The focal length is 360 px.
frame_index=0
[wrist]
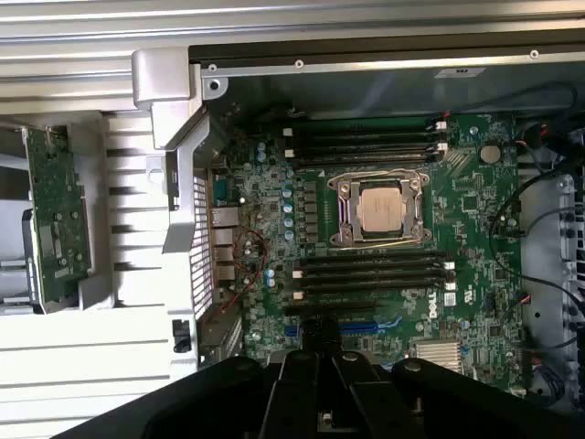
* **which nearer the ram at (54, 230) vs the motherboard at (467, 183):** The ram.
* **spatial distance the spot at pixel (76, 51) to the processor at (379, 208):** 13.8 inches.
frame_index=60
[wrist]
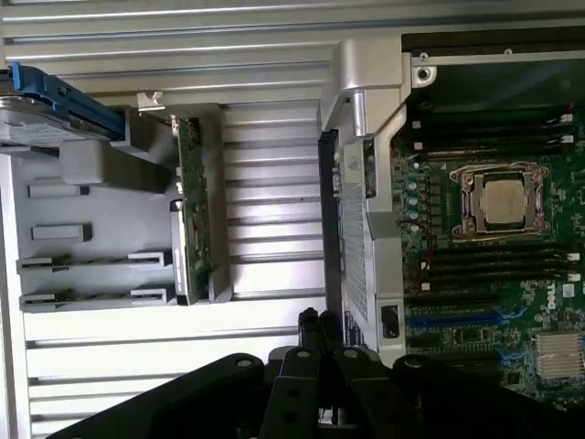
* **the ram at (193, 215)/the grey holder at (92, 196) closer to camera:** The ram.
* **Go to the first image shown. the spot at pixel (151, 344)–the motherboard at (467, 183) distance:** 14.4 inches.
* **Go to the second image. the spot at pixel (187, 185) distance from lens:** 11.8 inches.
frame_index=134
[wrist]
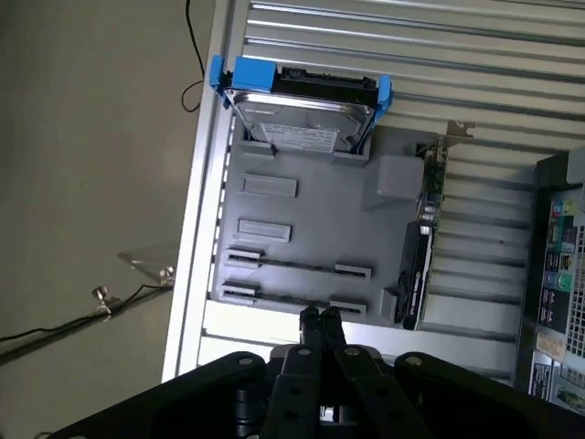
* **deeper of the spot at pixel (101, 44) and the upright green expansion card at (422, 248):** The spot at pixel (101, 44).
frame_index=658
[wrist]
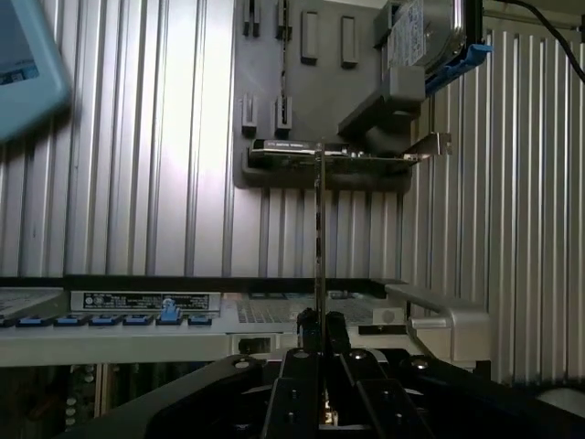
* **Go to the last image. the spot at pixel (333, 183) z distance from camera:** 15.7 inches.
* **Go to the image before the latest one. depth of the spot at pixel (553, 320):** 12.9 inches.
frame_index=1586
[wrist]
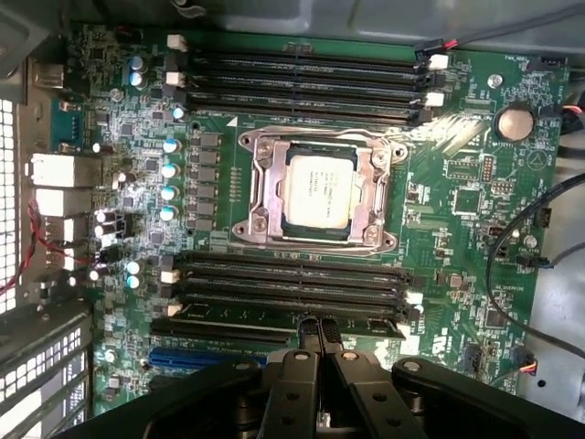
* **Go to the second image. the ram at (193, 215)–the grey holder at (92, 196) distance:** 5.1 inches.
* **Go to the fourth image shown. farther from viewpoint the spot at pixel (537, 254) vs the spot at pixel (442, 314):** The spot at pixel (537, 254).
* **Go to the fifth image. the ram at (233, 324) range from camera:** 8.0 inches.
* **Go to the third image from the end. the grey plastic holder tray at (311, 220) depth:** 14.5 inches.
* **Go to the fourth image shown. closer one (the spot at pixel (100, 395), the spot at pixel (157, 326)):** The spot at pixel (157, 326).
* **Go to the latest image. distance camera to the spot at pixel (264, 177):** 8.7 inches.
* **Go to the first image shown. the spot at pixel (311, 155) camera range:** 14.0 inches.
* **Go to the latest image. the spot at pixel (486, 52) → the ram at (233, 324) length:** 8.6 inches.
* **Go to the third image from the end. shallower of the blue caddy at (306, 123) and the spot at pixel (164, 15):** The blue caddy at (306, 123).
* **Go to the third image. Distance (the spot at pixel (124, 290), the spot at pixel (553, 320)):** 49.2 inches.
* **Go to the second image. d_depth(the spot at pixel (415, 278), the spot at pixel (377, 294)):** 5.9 inches.
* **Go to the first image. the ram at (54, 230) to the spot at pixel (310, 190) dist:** 9.2 inches.
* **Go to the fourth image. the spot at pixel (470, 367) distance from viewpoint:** 10.0 inches.
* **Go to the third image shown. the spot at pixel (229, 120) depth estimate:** 15.3 inches.
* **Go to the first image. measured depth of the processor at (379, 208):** 13.9 inches.
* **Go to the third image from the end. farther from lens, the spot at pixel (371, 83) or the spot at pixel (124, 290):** The spot at pixel (124, 290).
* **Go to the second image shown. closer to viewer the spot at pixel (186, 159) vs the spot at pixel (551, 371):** The spot at pixel (186, 159).
